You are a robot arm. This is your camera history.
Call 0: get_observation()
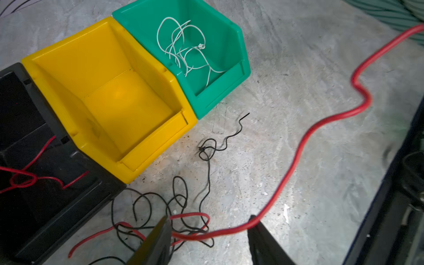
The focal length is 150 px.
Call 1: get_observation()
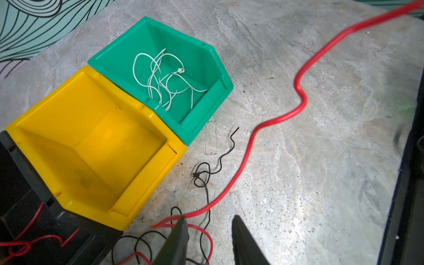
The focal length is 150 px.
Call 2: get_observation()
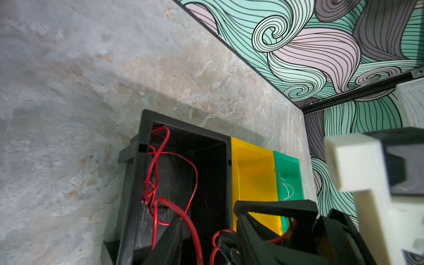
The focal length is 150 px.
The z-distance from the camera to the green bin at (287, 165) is 35.4 cm.
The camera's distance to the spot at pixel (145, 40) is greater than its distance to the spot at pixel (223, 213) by 6.4 cm.
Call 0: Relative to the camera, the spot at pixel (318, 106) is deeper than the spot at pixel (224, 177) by 4.9 cm.
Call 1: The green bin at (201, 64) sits 23.6 cm from the camera.
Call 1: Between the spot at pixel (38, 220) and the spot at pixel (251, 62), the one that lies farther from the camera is the spot at pixel (251, 62).
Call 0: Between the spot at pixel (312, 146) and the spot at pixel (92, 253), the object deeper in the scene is the spot at pixel (312, 146).
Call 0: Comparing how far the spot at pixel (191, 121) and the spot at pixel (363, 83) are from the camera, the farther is the spot at pixel (363, 83).
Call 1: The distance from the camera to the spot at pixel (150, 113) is 17.4 cm.
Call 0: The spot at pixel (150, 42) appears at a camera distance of 19.3 cm.
